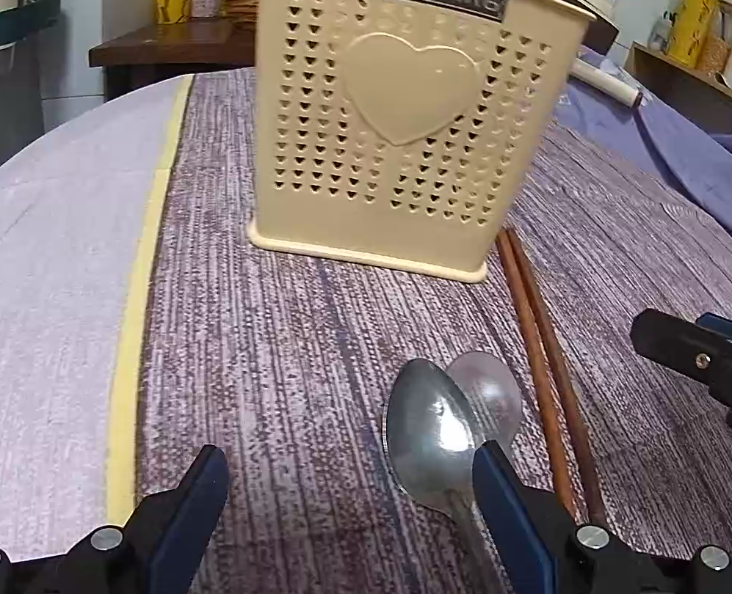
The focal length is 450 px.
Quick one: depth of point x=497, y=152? 0.195 metres
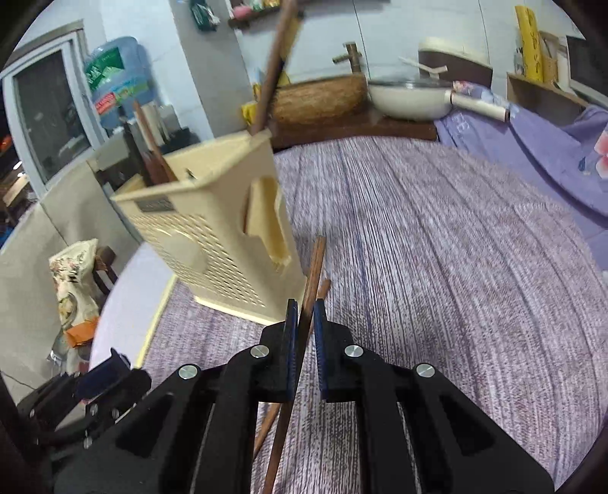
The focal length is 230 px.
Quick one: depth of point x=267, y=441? 0.131 metres
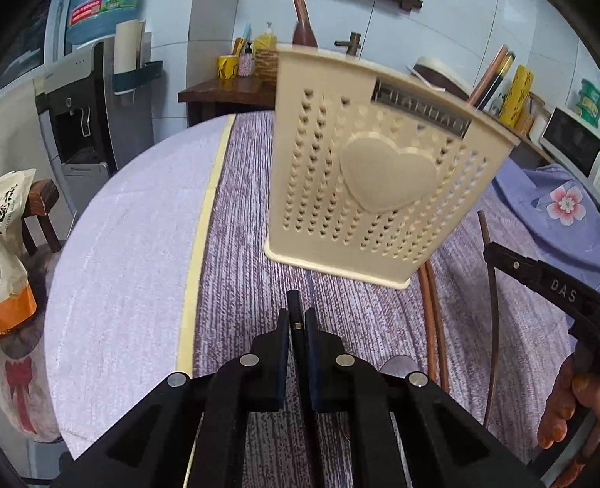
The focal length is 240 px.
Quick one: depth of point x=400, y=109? 0.092 metres
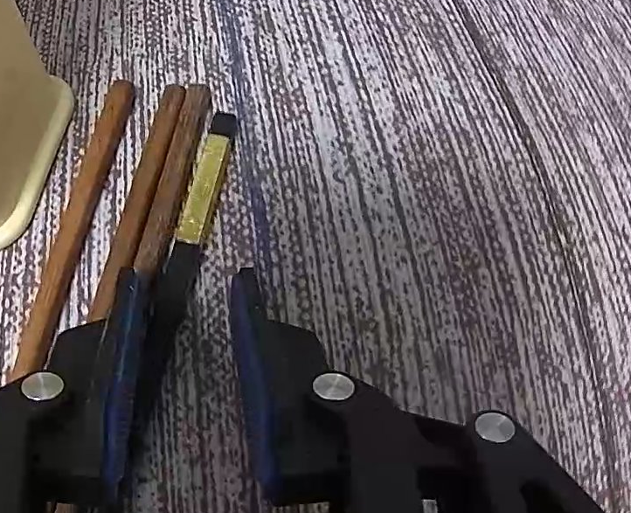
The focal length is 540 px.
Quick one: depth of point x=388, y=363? 0.131 metres
